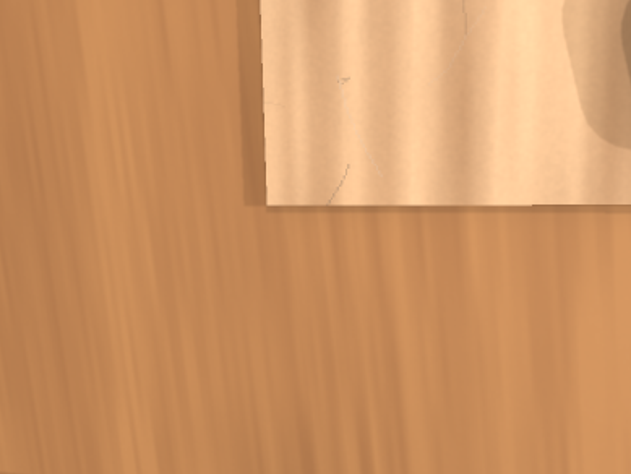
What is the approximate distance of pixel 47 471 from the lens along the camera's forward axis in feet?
0.456

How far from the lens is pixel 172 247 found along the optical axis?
127 mm

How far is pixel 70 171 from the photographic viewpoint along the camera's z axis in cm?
13.0

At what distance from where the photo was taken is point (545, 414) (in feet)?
0.385

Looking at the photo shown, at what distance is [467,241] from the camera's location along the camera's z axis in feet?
0.383

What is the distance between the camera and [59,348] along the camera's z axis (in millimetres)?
135

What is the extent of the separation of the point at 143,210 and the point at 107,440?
0.126ft

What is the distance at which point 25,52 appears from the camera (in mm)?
129

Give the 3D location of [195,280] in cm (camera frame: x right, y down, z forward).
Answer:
(-1.8, 0.6, 12.7)

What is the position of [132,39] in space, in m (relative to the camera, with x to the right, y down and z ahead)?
(-0.027, -0.029, 0.124)

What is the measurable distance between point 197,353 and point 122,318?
13 millimetres

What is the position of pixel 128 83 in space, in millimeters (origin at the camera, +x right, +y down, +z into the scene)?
(-28, -23, 125)

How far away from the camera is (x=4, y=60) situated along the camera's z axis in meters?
0.130

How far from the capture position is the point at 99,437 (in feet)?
0.444
